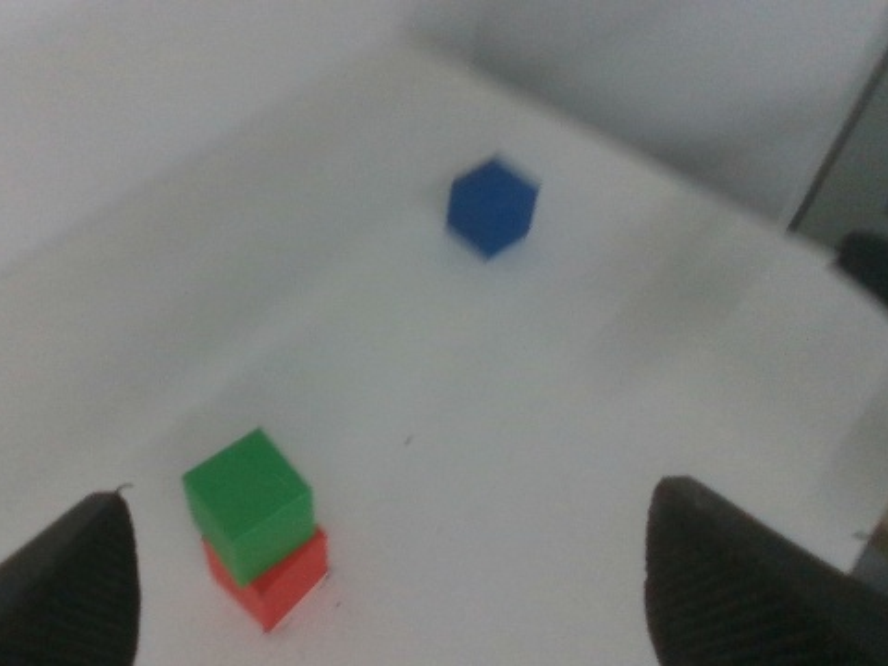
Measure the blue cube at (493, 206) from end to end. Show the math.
Actual size ≈ 7.2 cm
Edges: (459, 178), (526, 233)
Size in pixels = sqrt((526 - 459)^2 + (233 - 178)^2) = 87 px
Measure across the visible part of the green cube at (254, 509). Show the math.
Actual size ≈ 6.8 cm
Edges: (217, 454), (286, 554)
Size in pixels = sqrt((286 - 217)^2 + (554 - 454)^2) = 121 px
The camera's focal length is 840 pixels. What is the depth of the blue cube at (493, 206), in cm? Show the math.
Distance from the camera = focal length * actual size / size in pixels = 840 * 7.2 / 87 = 69.5 cm
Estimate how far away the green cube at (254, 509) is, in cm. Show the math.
Distance from the camera = focal length * actual size / size in pixels = 840 * 6.8 / 121 = 47.2 cm
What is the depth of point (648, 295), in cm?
65.5
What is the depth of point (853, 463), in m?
0.556
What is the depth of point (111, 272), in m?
0.683
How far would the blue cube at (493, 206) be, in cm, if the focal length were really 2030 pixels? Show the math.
Distance from the camera = focal length * actual size / size in pixels = 2030 * 7.2 / 87 = 168.0 cm
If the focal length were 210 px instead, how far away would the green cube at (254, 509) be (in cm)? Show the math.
Distance from the camera = focal length * actual size / size in pixels = 210 * 6.8 / 121 = 11.8 cm
